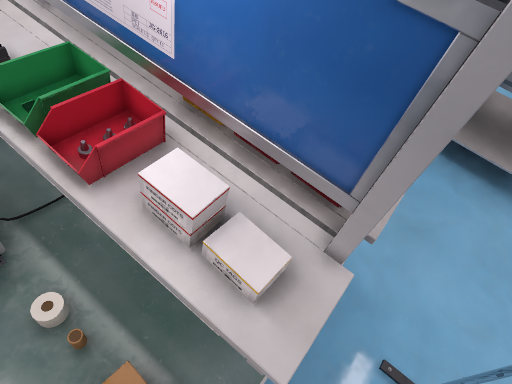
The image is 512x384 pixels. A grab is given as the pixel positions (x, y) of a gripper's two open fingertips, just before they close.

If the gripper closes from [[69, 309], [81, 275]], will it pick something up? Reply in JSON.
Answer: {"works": false, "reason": "finger_hits_object"}

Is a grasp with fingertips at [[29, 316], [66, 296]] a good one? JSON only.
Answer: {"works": true}

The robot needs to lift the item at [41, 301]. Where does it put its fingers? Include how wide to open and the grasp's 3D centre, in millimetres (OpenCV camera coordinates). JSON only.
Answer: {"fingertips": [[32, 325], [69, 297]], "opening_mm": 89, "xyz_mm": [-483, 281, 794]}

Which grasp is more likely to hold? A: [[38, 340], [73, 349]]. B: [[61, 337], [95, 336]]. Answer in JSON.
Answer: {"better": "B", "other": "finger_hits_object"}

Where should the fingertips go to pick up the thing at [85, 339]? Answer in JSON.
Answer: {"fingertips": [[67, 349], [89, 331]]}

